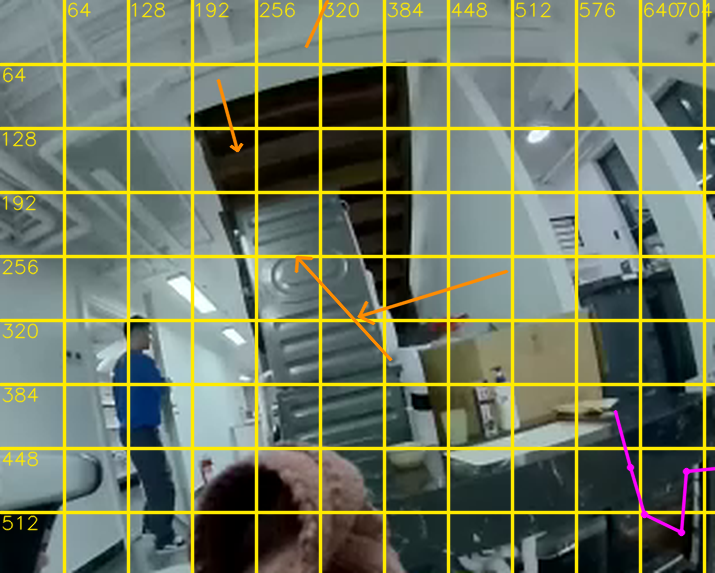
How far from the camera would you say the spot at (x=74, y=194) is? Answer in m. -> 1.83 metres
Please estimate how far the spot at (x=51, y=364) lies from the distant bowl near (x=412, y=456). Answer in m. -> 2.25 metres
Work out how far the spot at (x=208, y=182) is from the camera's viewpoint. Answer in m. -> 2.35 metres
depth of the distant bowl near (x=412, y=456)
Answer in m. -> 0.85 metres
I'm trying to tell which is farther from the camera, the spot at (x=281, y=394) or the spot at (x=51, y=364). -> the spot at (x=51, y=364)
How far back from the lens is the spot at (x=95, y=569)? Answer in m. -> 1.24 metres
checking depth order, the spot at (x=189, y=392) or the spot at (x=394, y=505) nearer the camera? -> the spot at (x=394, y=505)
